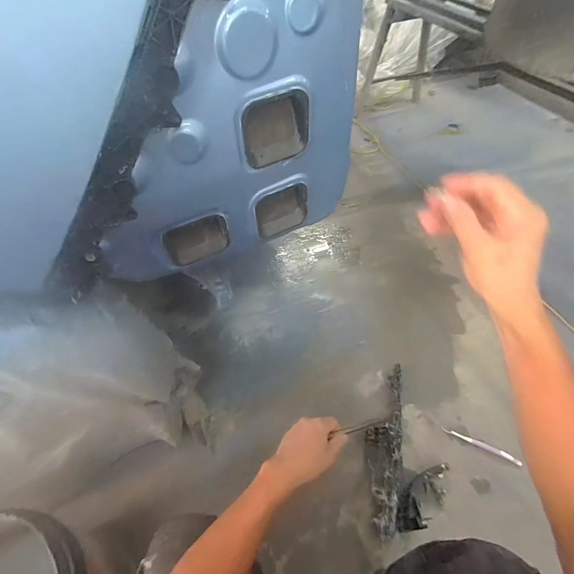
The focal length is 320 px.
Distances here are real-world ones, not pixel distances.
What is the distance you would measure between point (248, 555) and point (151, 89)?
1.650 feet

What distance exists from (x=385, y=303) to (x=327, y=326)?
0.722 ft

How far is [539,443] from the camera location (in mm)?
328

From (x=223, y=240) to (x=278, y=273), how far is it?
0.73 m

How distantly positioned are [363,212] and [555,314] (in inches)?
31.10

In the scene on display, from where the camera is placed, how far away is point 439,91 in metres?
2.31

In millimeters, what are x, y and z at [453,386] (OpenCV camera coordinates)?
(493, 295, 947)

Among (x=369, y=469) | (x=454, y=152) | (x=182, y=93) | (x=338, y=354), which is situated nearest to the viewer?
(x=182, y=93)

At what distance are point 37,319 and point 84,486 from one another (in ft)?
1.90

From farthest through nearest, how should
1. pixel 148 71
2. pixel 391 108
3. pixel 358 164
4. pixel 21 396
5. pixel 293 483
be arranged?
pixel 391 108 > pixel 358 164 > pixel 21 396 > pixel 293 483 > pixel 148 71

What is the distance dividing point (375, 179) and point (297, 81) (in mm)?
1426

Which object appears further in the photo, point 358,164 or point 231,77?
point 358,164

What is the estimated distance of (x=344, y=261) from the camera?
1.27 m

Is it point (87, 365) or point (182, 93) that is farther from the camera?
point (87, 365)

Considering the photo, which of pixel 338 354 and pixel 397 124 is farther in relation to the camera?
pixel 397 124

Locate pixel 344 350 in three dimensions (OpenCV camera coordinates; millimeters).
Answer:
(197, 217, 1100)

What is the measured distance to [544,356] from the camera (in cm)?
30.7

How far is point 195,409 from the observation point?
2.767 feet

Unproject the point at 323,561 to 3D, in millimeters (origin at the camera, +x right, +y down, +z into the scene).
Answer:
(79, 590, 689)

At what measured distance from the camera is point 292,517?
2.426ft

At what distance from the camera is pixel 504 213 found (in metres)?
0.30

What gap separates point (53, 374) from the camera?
486mm

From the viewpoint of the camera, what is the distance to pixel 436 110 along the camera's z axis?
5.976ft
